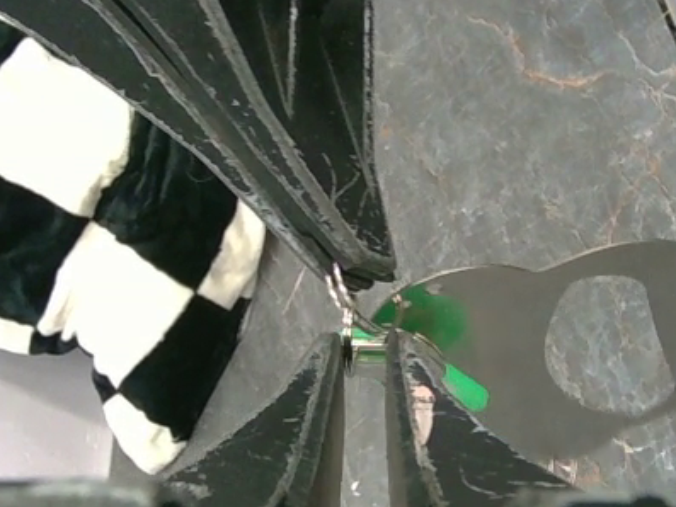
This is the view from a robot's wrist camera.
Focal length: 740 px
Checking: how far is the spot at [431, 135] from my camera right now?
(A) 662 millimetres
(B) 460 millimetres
(A)
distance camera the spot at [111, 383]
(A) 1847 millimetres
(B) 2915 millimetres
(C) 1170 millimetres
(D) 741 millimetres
(D)
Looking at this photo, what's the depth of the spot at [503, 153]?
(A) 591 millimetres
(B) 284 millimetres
(A)
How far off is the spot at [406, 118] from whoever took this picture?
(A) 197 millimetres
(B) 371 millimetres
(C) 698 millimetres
(C)
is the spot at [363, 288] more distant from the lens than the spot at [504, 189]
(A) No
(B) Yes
(A)
